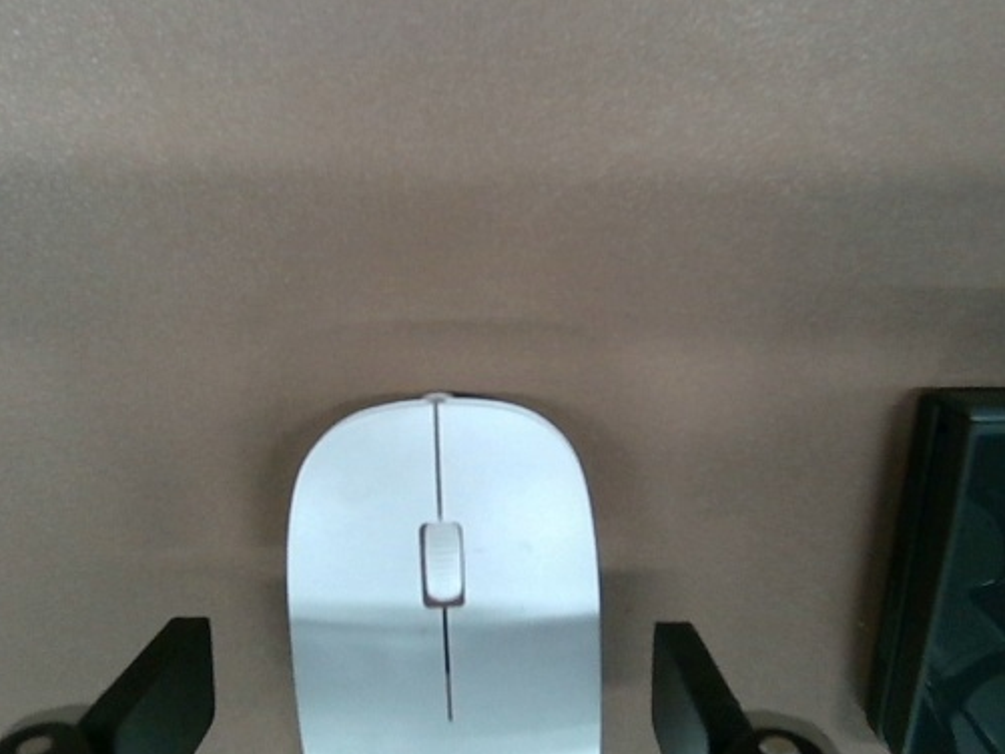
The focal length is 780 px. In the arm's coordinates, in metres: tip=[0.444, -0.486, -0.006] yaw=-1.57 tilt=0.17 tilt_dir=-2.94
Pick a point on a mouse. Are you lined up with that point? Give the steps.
Mouse: at (446, 568)
Where the gripper would land: (432, 671)
Gap right in the image ≈ 0.004 m
Gap up in the image ≈ 0.034 m
Image right, in the arm's axes = (cos(yaw), sin(yaw)) = (cos(-1.57), sin(-1.57)) = (0.001, -1.000)
Image up, in the arm's axes = (-sin(yaw), cos(yaw)) = (1.000, 0.001)
Move = gap right × image right + gap up × image up = 0.004 × (0.001, -1.000) + 0.034 × (1.000, 0.001) = (0.034, -0.004) m
Goal = tip + move = (0.444, -0.486) + (0.034, -0.004) = (0.478, -0.490) m
Length of the move = √(0.034² + (-0.004)²) = 0.034 m
Lined up (within 0.02 m)? 0.034 ≥ 0.02, so no
